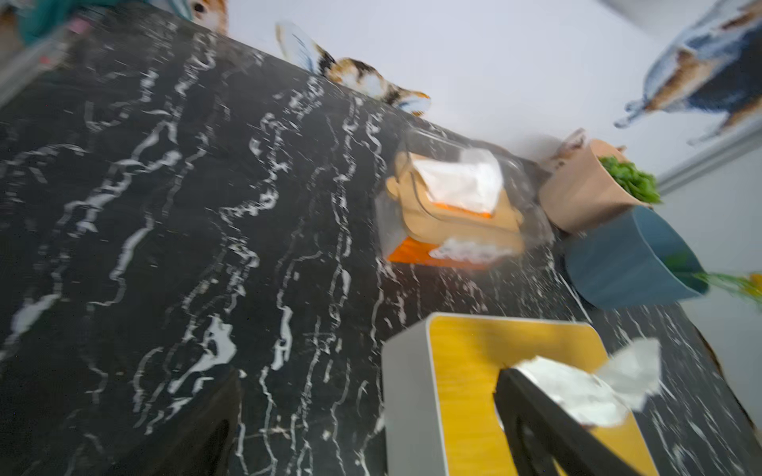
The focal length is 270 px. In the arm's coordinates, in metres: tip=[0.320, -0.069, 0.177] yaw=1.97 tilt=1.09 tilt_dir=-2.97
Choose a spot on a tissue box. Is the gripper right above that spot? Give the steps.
Tissue box: pixel (430, 233)
Where the gripper would land: (293, 401)
Gap right in the picture ≈ 0.102 m
Gap up in the picture ≈ 0.136 m
Picture right, in the arm's axes = (cos(yaw), sin(yaw)) = (cos(1.97), sin(1.97)) = (-0.389, 0.921)
Picture up, in the arm's axes = (-sin(yaw), cos(yaw)) = (-0.921, -0.389)
Move = gap right × picture right + gap up × picture up = 0.102 × (-0.389, 0.921) + 0.136 × (-0.921, -0.389) = (-0.165, 0.041) m
Target = tip + move = (0.320, -0.069) + (-0.165, 0.041) = (0.155, -0.028) m
Length of the move = √((-0.165)² + 0.041²) = 0.170 m
Lined up (within 0.02 m)? 0.170 ≥ 0.02, so no
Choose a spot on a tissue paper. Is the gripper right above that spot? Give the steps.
Tissue paper: pixel (464, 184)
Where the gripper would land: (293, 401)
Gap right in the picture ≈ 0.124 m
Gap up in the picture ≈ 0.177 m
Picture right, in the arm's axes = (cos(yaw), sin(yaw)) = (cos(1.97), sin(1.97)) = (-0.389, 0.921)
Picture up, in the arm's axes = (-sin(yaw), cos(yaw)) = (-0.921, -0.389)
Move = gap right × picture right + gap up × picture up = 0.124 × (-0.389, 0.921) + 0.177 × (-0.921, -0.389) = (-0.211, 0.045) m
Target = tip + move = (0.320, -0.069) + (-0.211, 0.045) = (0.109, -0.024) m
Length of the move = √((-0.211)² + 0.045²) = 0.216 m
Lined up (within 0.02 m)? 0.216 ≥ 0.02, so no
